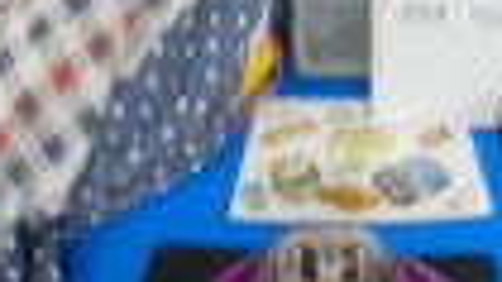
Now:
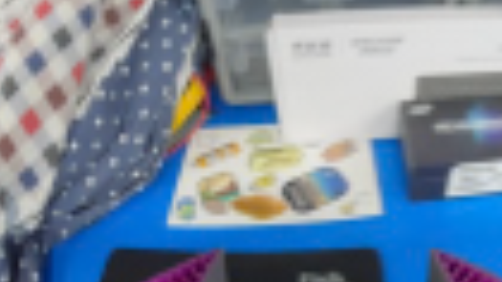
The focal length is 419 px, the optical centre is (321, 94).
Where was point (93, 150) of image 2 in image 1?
[141, 117]
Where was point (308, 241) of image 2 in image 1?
[408, 243]
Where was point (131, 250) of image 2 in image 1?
[181, 246]
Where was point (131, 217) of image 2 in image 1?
[182, 204]
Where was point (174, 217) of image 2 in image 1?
[238, 206]
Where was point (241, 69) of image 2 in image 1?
[322, 34]
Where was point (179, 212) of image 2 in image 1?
[244, 200]
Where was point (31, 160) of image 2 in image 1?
[59, 125]
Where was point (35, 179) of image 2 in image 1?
[63, 150]
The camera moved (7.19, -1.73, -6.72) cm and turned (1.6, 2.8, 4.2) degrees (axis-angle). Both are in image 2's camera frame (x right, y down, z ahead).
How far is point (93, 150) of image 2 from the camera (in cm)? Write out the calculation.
Match in image 1: (141, 117)
Lens distortion: too large to triangulate
Depth ≈ 37.3 cm
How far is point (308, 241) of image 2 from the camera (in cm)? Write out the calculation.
Match in image 1: (408, 243)
Lens distortion: too large to triangulate
Depth ≈ 36.5 cm
